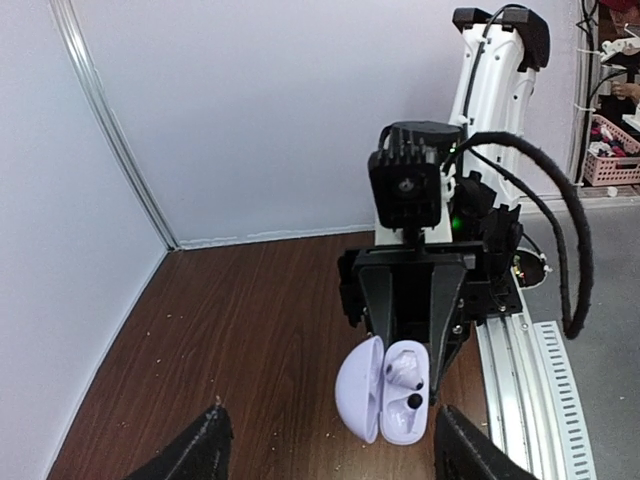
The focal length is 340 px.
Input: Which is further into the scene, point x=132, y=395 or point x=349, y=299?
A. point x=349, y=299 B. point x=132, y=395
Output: B
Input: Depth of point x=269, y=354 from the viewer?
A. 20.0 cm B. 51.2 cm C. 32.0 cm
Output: B
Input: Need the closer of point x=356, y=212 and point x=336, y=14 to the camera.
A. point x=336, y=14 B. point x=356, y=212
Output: A
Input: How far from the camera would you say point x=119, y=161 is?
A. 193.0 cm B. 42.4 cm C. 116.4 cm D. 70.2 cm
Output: D
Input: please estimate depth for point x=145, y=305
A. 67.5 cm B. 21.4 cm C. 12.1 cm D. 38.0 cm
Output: A
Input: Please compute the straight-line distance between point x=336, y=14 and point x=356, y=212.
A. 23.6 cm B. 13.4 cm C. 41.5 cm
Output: C
